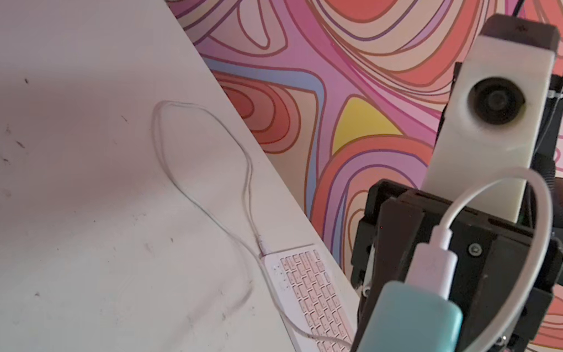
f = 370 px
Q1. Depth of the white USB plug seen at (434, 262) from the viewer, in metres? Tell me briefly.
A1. Roughly 0.123 metres.

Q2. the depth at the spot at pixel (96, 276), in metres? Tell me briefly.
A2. Estimated at 0.270 metres.

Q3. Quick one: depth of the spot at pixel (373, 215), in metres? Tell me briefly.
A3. 0.205 metres or so.

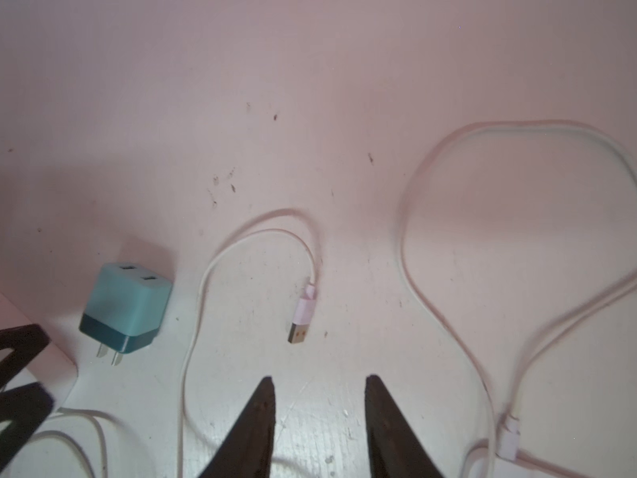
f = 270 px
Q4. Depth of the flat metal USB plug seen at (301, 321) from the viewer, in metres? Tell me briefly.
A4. Roughly 0.169 metres.

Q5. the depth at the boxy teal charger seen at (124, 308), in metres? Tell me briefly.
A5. Estimated at 0.175 metres.

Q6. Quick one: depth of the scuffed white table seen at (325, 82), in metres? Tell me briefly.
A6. 0.183 metres or so.

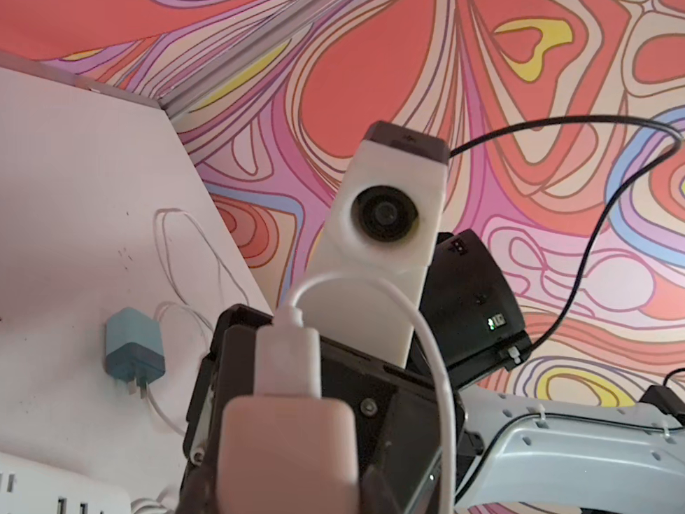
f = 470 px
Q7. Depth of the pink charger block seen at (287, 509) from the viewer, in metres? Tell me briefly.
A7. Roughly 0.085 metres.

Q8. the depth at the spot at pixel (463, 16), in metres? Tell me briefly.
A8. Estimated at 0.726 metres.

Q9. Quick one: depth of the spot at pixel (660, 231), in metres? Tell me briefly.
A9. 0.756 metres or so.

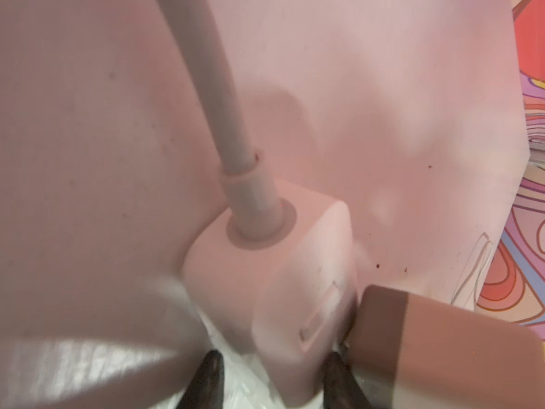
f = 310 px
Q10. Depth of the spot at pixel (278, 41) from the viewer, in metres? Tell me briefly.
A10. Roughly 0.081 metres.

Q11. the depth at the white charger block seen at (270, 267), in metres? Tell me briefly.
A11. Estimated at 0.067 metres.

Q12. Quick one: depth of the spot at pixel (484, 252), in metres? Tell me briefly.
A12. 0.457 metres or so.

